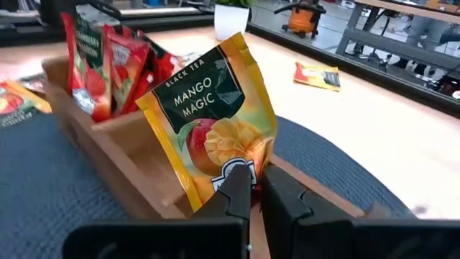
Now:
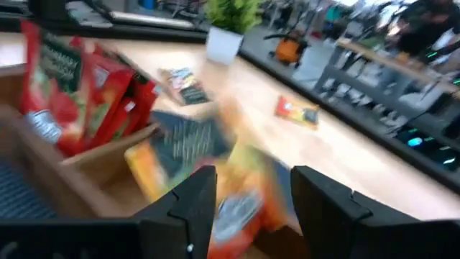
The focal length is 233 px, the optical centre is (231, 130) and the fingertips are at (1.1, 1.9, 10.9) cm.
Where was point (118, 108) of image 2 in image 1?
[139, 81]
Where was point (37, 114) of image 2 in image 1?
[76, 91]
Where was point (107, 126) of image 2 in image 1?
[132, 97]
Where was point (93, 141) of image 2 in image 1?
[121, 112]
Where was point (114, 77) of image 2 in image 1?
[134, 53]
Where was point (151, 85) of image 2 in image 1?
[167, 58]
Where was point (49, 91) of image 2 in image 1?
[83, 70]
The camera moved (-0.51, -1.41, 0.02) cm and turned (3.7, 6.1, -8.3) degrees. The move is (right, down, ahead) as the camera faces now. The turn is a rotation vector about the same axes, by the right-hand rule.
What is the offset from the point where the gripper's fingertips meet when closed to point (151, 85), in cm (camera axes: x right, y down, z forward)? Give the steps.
In image 1: (167, 58)
Lens distortion: small
With the camera's turn undone = (167, 58) rotated by (-3.7, -6.1, 8.3) degrees = (151, 62)
Disparity in y = 62 − 85 = -23 px
Pixels from centre = 62 − 130 = -68 px
Depth = (focal length × move down − pixels from centre × move ahead) / disparity = (233 × (-1.41) − (-68) × 0.02) / (-23) = (-328.53 − (-1.36)) / (-23) = -327.17 / (-23) = 14.2 cm
Right of the camera = (x − centre x) × depth / focal length = (151 − 231) × 14.2 / 233 = -4.9 cm
Down from the camera = (y − centre y) × depth / focal length = (85 − 130) × 14.2 / 233 = -2.7 cm
Offset = (right, down, depth) − fingertips = (-4.9, -2.7, 14.2) − (1.1, 1.9, 10.9) = (-6.0, -4.6, 3.3) cm
Between the fingers? no
